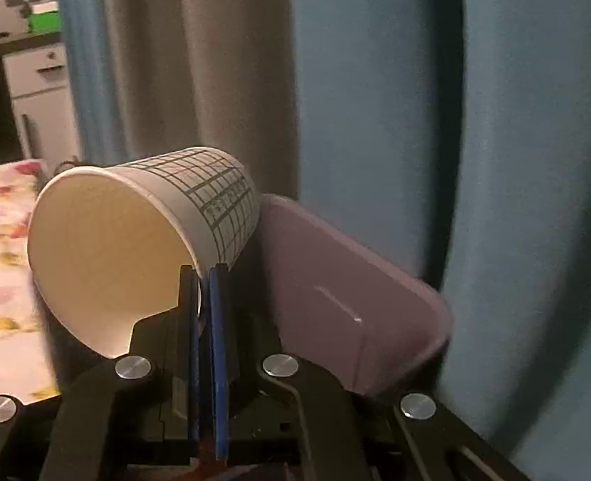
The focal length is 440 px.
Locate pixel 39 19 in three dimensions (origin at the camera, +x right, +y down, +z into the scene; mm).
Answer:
(-937, -818, 1287)

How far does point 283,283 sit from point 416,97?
233 mm

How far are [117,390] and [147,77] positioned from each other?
42.4cm

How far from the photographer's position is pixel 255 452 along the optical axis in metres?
0.071

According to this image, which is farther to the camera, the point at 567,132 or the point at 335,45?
the point at 335,45

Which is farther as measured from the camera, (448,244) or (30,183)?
(30,183)

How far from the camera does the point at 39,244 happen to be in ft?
0.420

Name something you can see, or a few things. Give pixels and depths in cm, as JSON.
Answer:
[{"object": "purple bin", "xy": [354, 300], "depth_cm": 34.8}]

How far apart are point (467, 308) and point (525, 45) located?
0.457ft

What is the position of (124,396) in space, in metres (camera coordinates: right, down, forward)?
(-0.029, 0.029, 0.072)

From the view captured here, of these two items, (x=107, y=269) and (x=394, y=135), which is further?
(x=394, y=135)

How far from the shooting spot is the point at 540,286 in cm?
18.9

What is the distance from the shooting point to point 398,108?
0.259 m

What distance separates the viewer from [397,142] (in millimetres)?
271

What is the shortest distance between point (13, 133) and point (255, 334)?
1512 mm

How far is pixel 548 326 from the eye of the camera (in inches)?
7.55

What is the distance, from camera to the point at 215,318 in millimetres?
96

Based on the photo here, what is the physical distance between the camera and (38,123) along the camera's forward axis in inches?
47.55
